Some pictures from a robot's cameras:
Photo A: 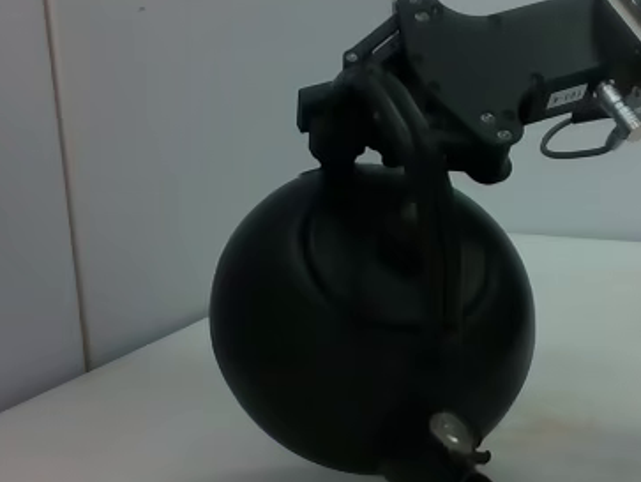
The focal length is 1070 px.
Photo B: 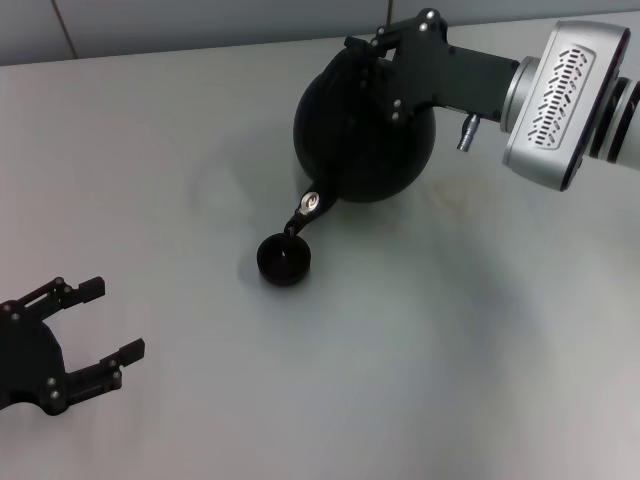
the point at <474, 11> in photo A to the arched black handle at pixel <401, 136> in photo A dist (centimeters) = 58.5
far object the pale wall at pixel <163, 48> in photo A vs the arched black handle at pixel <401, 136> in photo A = pale wall
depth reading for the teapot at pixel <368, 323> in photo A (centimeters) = 36.7
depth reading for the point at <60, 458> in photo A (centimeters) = 52.9
